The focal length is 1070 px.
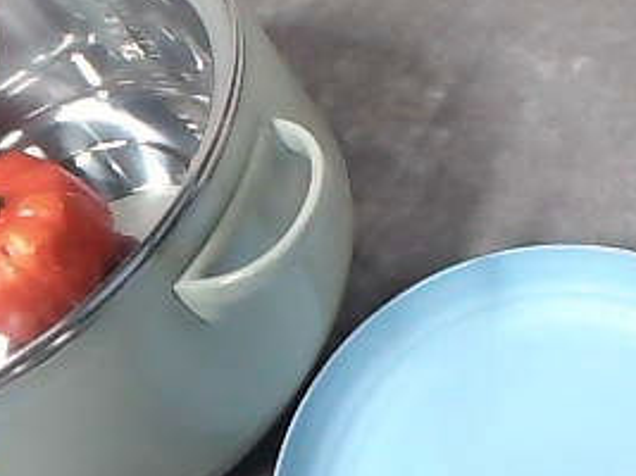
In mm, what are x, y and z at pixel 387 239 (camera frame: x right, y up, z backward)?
(31, -1, -474)

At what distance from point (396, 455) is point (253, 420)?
5.7 cm

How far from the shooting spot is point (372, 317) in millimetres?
423

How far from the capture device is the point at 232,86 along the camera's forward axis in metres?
0.361

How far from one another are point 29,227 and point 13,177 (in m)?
0.027

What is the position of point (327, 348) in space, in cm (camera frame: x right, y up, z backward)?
(0.4, -4.7, -45.3)

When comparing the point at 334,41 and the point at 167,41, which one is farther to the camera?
the point at 334,41

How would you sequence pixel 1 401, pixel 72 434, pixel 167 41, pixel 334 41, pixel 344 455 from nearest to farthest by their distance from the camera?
pixel 1 401 < pixel 72 434 < pixel 344 455 < pixel 167 41 < pixel 334 41

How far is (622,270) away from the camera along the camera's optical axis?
1.313 feet

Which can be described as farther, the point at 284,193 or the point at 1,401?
the point at 284,193

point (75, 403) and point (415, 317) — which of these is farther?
point (415, 317)

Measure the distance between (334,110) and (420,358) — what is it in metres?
0.155

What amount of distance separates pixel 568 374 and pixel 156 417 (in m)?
0.153

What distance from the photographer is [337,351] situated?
0.420m

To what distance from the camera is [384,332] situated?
0.424 meters

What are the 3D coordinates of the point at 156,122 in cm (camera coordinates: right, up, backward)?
(-7.4, 5.3, -49.3)

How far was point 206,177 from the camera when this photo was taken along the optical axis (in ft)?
1.138

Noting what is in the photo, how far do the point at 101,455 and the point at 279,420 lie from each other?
0.095m

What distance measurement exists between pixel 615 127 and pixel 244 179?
0.614 feet

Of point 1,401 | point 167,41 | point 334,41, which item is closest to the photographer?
point 1,401

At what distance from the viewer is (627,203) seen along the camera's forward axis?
44.0 centimetres

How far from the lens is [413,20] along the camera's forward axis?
0.541m

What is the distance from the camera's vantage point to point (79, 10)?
459 mm
